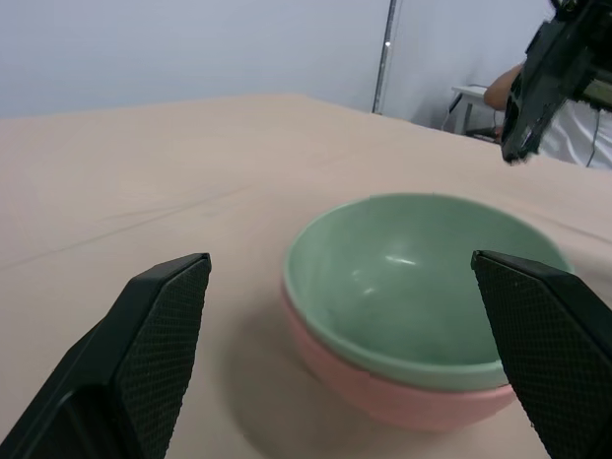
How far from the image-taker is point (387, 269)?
258mm

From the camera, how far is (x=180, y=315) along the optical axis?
80 millimetres

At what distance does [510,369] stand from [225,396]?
15.6 centimetres

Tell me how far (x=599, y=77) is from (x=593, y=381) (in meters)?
0.16

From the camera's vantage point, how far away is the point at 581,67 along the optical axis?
151mm

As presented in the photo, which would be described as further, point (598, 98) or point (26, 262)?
point (26, 262)

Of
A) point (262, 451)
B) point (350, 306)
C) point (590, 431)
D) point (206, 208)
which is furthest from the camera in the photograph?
point (206, 208)

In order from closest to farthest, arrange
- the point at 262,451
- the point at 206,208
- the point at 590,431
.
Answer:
the point at 590,431 → the point at 262,451 → the point at 206,208

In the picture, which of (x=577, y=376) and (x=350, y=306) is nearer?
(x=577, y=376)

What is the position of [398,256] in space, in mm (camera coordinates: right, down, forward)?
(62, 18, 259)

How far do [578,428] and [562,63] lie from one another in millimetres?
147

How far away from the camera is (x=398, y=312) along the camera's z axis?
244 millimetres

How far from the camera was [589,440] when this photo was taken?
61 mm

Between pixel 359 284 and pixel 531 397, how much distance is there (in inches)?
6.94

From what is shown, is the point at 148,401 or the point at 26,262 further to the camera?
the point at 26,262

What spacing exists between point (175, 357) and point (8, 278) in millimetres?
276

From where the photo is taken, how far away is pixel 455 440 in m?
0.18

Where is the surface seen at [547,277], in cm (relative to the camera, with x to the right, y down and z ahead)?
(4.7, 0.9, 7.5)

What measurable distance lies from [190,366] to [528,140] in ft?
0.54

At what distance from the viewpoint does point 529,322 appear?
0.08m

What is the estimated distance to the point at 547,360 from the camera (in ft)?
0.23

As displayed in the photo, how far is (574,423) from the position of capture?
64mm

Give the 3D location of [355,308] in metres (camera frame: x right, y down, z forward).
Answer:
(0.031, 0.049, 0.242)
